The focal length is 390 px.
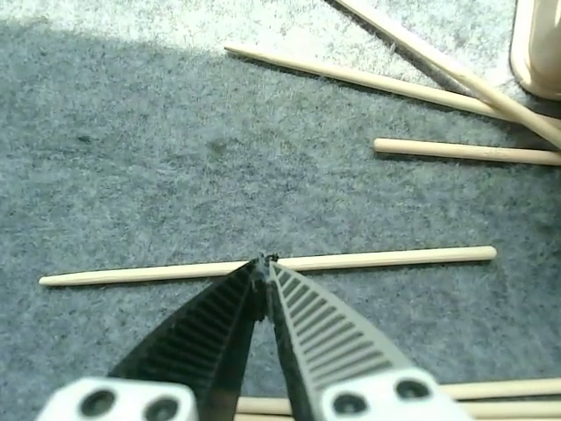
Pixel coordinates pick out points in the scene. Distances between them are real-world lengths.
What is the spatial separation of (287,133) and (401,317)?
9.2cm

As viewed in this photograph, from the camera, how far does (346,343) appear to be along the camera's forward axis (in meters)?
0.090

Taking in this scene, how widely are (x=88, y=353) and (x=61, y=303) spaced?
0.025m

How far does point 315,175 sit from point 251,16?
8.2 cm

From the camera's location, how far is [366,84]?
0.174m

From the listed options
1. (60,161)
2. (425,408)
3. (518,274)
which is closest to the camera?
(425,408)

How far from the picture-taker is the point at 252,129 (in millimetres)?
178

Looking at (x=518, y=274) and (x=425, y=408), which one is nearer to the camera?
(x=425, y=408)

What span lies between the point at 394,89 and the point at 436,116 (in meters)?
0.021

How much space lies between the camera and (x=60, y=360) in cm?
17.1

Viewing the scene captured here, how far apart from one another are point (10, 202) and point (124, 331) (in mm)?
81

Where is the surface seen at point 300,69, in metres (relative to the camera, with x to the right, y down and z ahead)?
(0.009, -0.063, 0.178)

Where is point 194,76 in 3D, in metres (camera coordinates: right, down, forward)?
(-0.040, -0.062, 0.183)

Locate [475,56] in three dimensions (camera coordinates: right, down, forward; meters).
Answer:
(0.086, -0.068, 0.175)

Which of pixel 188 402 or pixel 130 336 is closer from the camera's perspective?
pixel 188 402

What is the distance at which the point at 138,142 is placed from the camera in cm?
18.1

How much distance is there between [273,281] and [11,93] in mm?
163

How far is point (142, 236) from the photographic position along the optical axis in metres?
0.175

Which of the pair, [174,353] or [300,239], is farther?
[300,239]

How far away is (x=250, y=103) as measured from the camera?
0.180 m

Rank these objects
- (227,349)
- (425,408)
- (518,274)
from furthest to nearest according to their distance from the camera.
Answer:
(518,274) → (227,349) → (425,408)

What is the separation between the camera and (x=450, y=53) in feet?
0.578

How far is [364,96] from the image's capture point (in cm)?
17.6
